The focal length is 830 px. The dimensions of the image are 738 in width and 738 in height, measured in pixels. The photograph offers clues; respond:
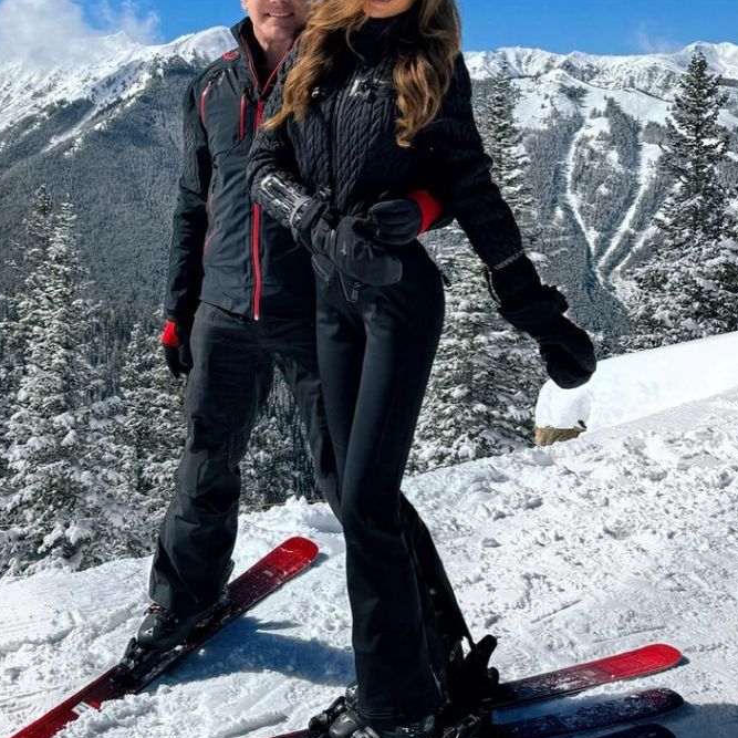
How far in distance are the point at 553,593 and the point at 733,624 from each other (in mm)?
788

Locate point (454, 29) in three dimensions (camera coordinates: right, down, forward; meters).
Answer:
(0.24, -0.99, 2.47)

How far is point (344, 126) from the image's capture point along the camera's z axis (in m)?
2.50

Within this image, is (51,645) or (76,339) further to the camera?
(76,339)

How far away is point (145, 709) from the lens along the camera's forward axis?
314cm

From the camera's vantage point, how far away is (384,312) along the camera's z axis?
2.51 m

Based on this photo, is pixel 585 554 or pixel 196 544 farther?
pixel 585 554

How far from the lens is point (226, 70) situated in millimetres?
3160

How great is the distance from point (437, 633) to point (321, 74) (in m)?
1.95

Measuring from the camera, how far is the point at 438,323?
263 centimetres

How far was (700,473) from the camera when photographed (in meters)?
5.45

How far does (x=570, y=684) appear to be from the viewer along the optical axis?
3.38m

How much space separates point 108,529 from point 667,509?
16604 mm

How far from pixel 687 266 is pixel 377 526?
20452mm

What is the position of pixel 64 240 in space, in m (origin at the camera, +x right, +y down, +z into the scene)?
(-8.05, -3.40, 21.42)

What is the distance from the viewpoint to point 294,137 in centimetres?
262

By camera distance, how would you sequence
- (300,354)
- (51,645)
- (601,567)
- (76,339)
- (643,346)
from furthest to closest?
(643,346), (76,339), (601,567), (51,645), (300,354)

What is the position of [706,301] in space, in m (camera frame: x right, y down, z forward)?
(8.19, -1.64, 21.22)

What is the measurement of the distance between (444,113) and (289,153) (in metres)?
0.51

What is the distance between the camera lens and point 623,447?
5.87 m

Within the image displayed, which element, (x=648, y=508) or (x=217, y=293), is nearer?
(x=217, y=293)

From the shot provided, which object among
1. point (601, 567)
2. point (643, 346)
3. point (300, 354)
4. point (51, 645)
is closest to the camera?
point (300, 354)

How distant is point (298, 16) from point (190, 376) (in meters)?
1.42
